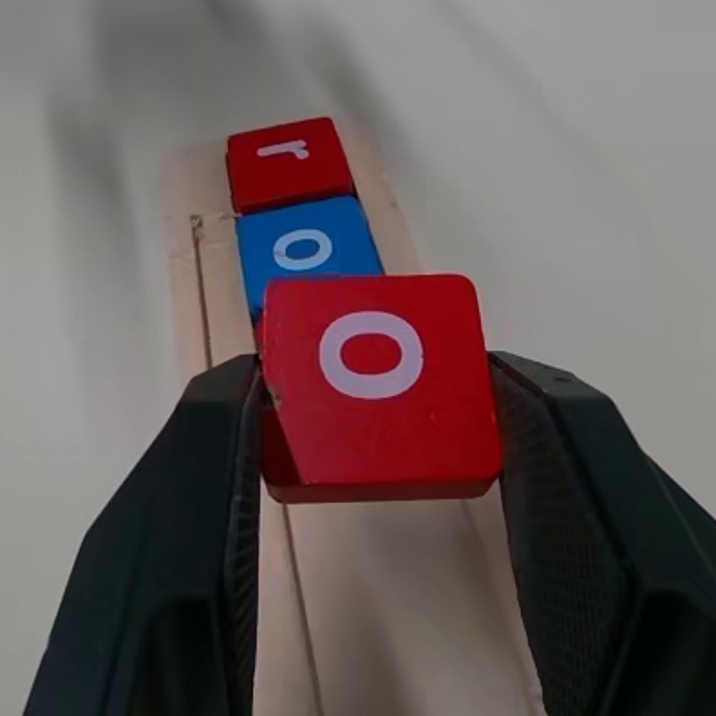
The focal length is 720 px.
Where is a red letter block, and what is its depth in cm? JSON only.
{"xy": [376, 375], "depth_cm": 9.7}
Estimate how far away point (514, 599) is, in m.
0.13
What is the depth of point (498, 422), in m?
0.09
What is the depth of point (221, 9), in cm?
27.0
